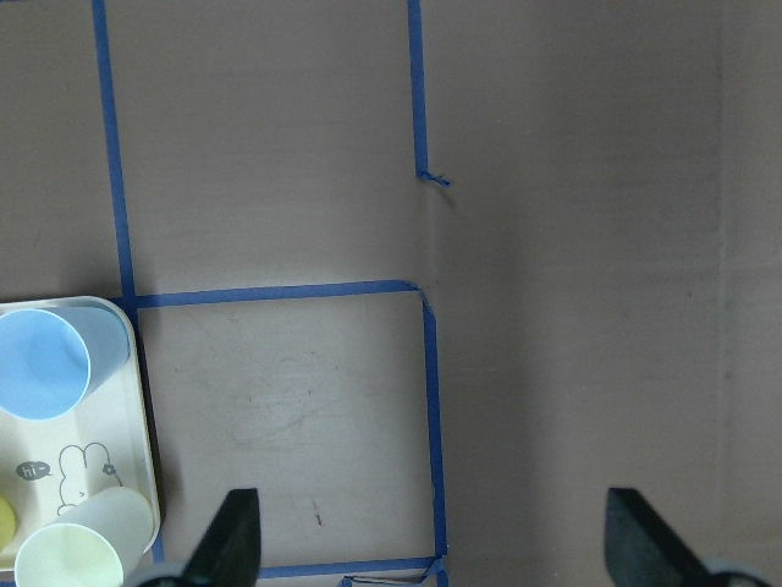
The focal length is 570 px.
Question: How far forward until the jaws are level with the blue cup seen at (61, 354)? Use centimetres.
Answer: roughly 29.1 centimetres

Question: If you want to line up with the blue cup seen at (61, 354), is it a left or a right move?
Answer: left

